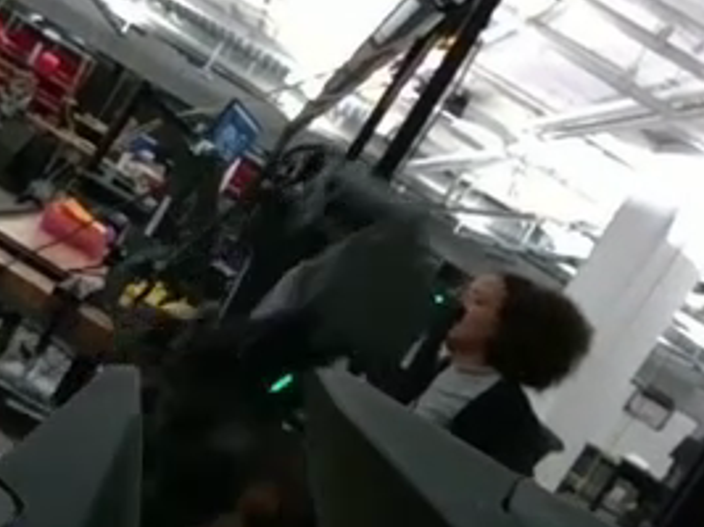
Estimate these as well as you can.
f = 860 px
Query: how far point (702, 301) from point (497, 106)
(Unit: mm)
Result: 1456 millimetres
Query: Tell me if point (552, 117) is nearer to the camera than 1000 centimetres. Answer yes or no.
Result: Yes.
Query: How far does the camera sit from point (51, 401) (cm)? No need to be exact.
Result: Maybe 265 centimetres.
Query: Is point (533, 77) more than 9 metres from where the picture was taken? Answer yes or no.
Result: No.
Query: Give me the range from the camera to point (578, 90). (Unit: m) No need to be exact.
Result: About 4.77 metres.
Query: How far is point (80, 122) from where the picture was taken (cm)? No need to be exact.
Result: Approximately 507 centimetres.
